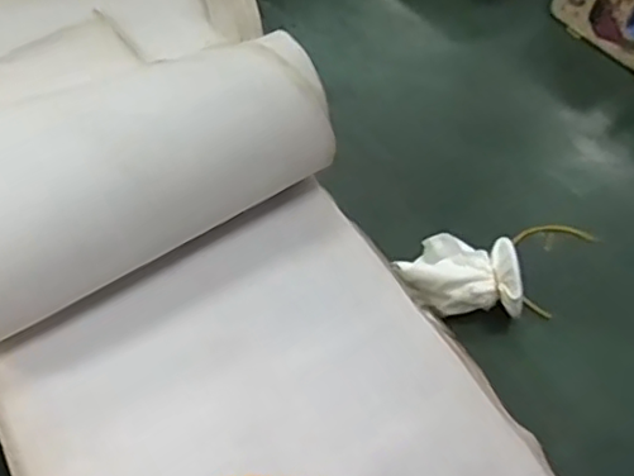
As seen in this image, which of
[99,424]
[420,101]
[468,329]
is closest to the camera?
[99,424]

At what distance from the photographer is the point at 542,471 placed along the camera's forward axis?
408 millimetres

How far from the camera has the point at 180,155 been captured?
446mm

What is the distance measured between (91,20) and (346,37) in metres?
0.247

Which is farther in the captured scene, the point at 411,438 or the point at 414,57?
the point at 414,57

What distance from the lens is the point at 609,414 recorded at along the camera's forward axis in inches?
18.74

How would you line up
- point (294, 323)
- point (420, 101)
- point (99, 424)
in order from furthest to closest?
point (420, 101)
point (294, 323)
point (99, 424)

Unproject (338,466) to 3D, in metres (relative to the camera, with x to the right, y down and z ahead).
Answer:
(0.011, 0.121, 0.393)

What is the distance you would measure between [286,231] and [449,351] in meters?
0.133

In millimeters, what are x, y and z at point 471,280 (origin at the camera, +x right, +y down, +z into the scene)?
(102, 28, 493)

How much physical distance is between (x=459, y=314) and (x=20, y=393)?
0.284 meters

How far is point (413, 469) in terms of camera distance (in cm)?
39.7

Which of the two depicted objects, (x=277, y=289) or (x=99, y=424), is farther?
(x=277, y=289)

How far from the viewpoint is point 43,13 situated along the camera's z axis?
605mm

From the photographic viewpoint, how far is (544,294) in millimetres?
521

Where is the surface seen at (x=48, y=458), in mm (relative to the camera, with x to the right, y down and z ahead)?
(-139, 114, 376)

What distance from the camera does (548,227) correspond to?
1.888 ft

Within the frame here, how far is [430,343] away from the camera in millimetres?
446

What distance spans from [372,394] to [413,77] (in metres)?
0.368

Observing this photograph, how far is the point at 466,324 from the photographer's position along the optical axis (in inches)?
19.98

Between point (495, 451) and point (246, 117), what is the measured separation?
0.795ft

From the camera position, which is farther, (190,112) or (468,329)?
(468,329)

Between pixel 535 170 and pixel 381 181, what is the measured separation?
0.446ft
